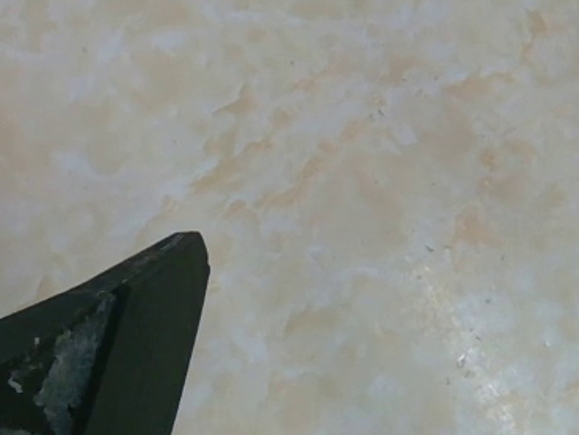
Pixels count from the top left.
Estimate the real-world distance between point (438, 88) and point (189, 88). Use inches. About 6.0 inches apart.
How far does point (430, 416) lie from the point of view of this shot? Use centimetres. Looks like 37.0 centimetres.
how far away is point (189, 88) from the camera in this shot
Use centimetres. It's 39.8 centimetres away.
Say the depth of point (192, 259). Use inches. The camera is 5.8 inches from point (192, 259).
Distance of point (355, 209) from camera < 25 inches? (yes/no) yes
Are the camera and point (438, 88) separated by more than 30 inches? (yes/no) no
